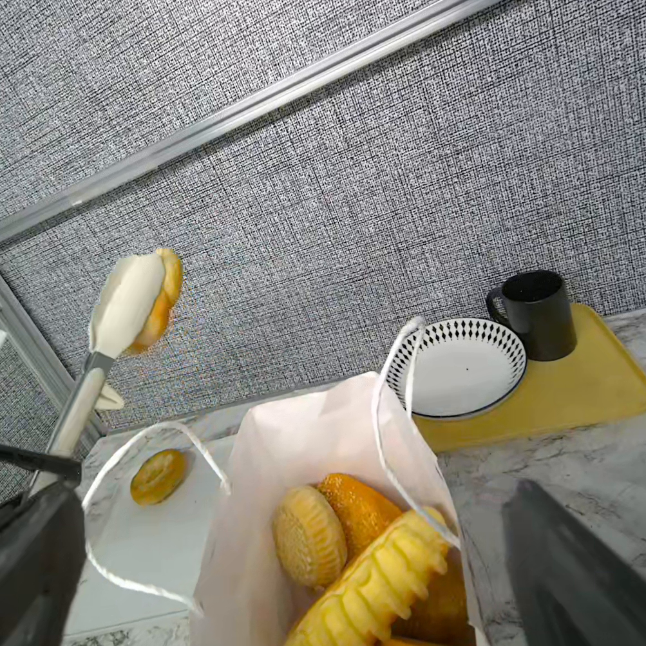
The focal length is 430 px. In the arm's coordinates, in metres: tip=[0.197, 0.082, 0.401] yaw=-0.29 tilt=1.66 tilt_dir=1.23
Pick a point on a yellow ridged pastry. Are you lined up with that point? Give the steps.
Yellow ridged pastry: pixel (347, 621)
Spot straight below the gripper: below the image
Offset right in the image ~ -0.057 m
Offset up in the image ~ 0.112 m
Image right, in the arm's axes = (cos(yaw), sin(yaw)) = (cos(-0.29), sin(-0.29)) = (0.958, -0.286)
Image up, in the arm's axes = (-sin(yaw), cos(yaw)) = (0.286, 0.958)
Move = offset right * image right + offset up * image up = -0.057 * (0.958, -0.286) + 0.112 * (0.286, 0.958) = (-0.023, 0.124) m
Target = tip + move = (0.197, 0.082) + (-0.023, 0.124) = (0.174, 0.206) m
Distance to move = sqrt((-0.023)**2 + 0.124**2) = 0.126 m
Lined up (within 0.02 m)? 0.126 >= 0.02, so no
